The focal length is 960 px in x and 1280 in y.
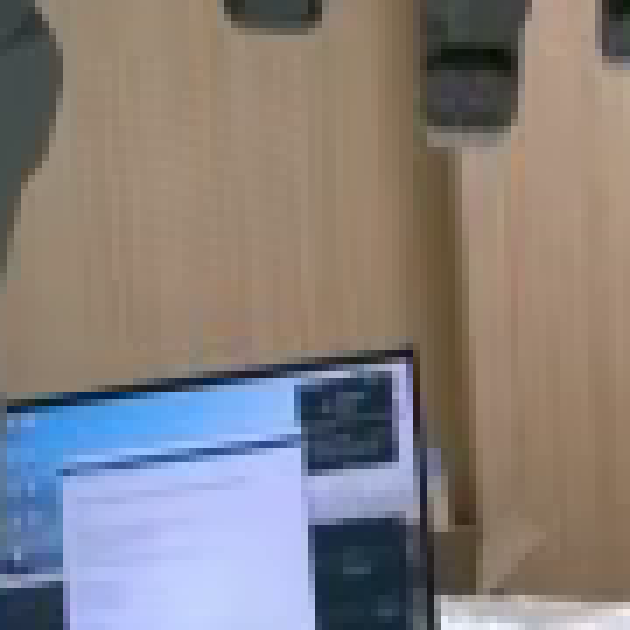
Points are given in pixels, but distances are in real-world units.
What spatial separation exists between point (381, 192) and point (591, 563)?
0.994m

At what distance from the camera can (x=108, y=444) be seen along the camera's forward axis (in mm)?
1109

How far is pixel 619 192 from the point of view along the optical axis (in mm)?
2629

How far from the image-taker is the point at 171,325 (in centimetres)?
275.5

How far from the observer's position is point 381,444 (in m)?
1.075

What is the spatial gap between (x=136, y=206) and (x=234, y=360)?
1.376 ft

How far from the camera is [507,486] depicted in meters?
2.596

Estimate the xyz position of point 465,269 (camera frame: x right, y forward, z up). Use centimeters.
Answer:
(41.2, 260.1, 9.3)

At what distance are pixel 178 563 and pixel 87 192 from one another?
5.891 ft

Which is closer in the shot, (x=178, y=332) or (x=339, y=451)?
(x=339, y=451)

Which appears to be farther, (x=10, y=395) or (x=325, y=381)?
(x=10, y=395)

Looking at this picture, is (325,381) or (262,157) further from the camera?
(262,157)

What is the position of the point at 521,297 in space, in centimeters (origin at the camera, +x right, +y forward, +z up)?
(56.8, 260.0, 3.6)

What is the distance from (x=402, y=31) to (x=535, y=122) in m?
0.445

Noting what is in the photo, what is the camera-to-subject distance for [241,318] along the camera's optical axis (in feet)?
9.058

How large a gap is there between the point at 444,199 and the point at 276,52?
1.869 feet

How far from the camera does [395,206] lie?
9.132 feet

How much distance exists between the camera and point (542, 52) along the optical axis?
2616mm

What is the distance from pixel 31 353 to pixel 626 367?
165.5 centimetres

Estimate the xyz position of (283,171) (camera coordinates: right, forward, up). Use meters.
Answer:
(-0.083, 2.765, 0.303)

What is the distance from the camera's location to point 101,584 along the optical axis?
1.090m
